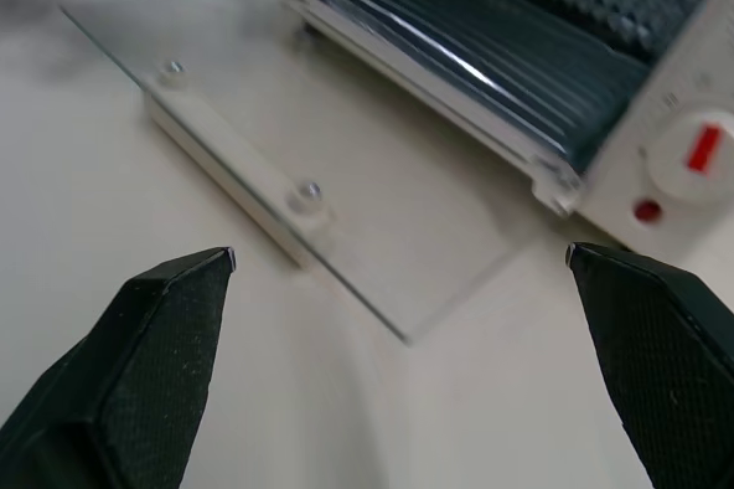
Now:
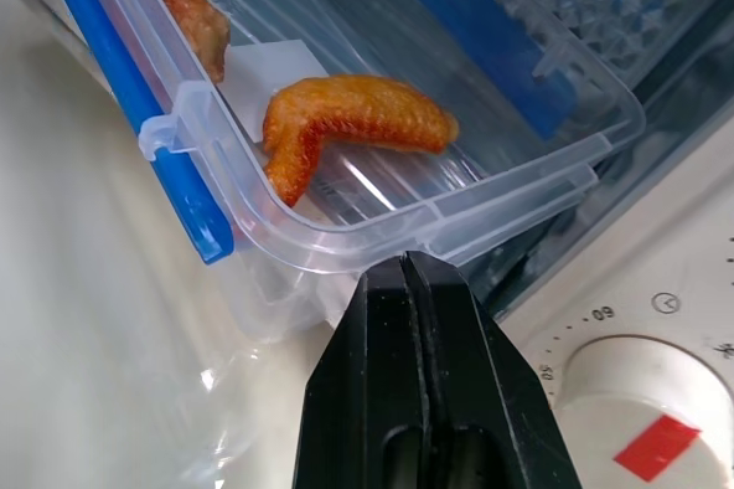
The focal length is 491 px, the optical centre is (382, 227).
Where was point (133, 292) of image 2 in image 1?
[369, 174]
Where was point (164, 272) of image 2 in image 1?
[383, 166]
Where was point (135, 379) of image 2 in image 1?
[383, 213]
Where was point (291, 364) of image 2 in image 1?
[472, 215]
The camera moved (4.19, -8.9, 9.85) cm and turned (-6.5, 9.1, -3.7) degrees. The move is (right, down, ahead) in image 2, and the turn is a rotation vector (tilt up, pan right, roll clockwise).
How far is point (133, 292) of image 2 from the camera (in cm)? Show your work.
Match in image 1: (369, 174)
Lens distortion: small
Corrected for the turn = (369, 174) rotated by (6.5, -9.1, 3.7) degrees = (294, 112)
Parallax in y = 112 - 292 = -180 px
Pixels from centre = 112 - 227 = -115 px
Depth = (focal length × move down - pixels from centre × move ahead) / parallax = (491 × (-8.9) - (-115) × 9.85) / (-180) = (-4369.9 - (-1132.75)) / (-180) = -3237.15 / (-180) = 18.0 cm
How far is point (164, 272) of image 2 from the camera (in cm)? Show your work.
Match in image 1: (383, 166)
Lens distortion: small
Corrected for the turn = (383, 166) rotated by (6.5, -9.1, 3.7) degrees = (309, 105)
Parallax in y = 105 - 272 = -167 px
Pixels from centre = 105 - 227 = -122 px
Depth = (focal length × move down - pixels from centre × move ahead) / parallax = (491 × (-8.9) - (-122) × 9.85) / (-167) = (-4369.9 - (-1201.7)) / (-167) = -3168.2 / (-167) = 19.0 cm
